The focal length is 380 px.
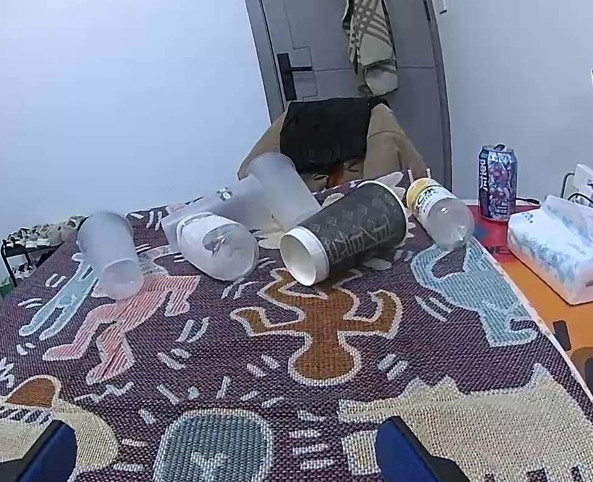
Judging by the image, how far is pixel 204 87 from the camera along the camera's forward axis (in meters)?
1.75

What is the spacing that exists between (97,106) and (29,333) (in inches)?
69.06

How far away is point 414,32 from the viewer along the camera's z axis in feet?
5.37

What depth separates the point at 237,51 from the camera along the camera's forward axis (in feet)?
5.53

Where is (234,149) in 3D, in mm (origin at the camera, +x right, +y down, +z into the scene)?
(-297, -473, 1878)

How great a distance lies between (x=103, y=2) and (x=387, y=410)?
2.16 m

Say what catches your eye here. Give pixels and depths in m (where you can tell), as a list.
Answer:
- frosted cup (110,253): 0.440 m
- chair (338,135): 1.073 m
- small clear bottle (439,210)
- tissue box (562,255)
- white-banded clear cup (217,245)
- drink can (497,182): 0.532 m

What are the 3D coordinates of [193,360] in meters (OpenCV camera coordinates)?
(-0.091, 0.105, 0.313)

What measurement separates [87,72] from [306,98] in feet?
3.78

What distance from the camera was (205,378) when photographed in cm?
28.9

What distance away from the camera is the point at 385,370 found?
27.9 cm

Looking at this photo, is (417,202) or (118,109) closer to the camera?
(417,202)

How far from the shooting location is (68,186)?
189.5cm

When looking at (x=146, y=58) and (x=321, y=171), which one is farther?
(x=146, y=58)

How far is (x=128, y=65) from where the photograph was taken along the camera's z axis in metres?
1.67

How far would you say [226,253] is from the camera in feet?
1.40

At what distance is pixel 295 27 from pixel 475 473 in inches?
73.87

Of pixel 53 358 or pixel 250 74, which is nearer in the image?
pixel 53 358
